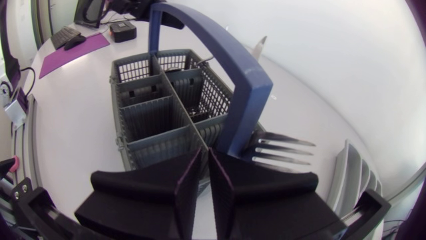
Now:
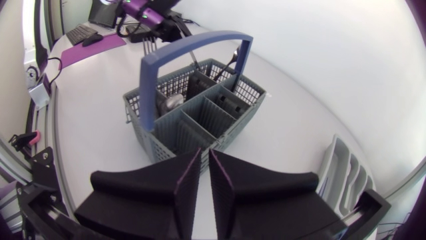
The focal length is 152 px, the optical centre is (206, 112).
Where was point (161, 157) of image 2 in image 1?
hidden
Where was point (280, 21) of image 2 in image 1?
[280, 13]
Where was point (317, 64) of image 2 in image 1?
[321, 60]
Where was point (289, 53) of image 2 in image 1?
[290, 48]
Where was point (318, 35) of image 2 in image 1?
[322, 29]
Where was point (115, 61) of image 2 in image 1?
[97, 65]
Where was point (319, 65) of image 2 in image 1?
[323, 61]
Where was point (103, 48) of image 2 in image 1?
[86, 50]
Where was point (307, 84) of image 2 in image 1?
[310, 81]
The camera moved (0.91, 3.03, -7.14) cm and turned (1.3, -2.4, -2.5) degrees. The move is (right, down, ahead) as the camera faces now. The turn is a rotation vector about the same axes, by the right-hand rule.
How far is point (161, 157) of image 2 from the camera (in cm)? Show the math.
Same point in image 1: hidden, so can't triangulate
Depth ≈ 21.0 cm
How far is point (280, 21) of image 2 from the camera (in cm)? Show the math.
Same point in image 1: (280, 13)
Lens distortion: too large to triangulate
Depth ≈ 56.3 cm
